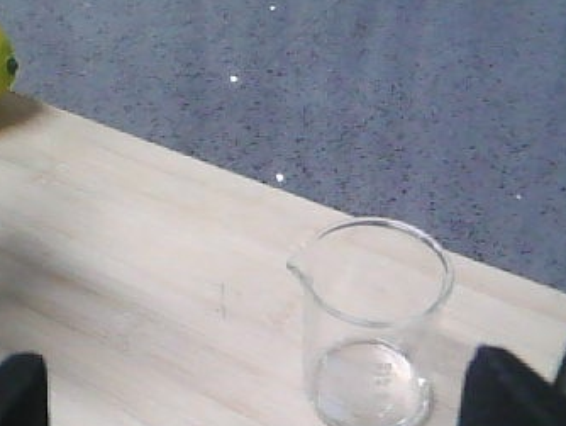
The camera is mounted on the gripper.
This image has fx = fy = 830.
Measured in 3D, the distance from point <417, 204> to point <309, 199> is 5.4 cm.
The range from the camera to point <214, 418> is 29.5 cm.
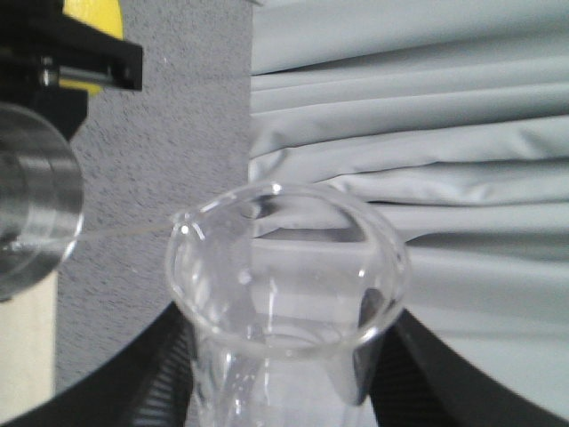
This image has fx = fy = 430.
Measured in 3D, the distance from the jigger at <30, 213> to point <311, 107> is 47.8 cm.
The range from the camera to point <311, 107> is 57.2 cm.
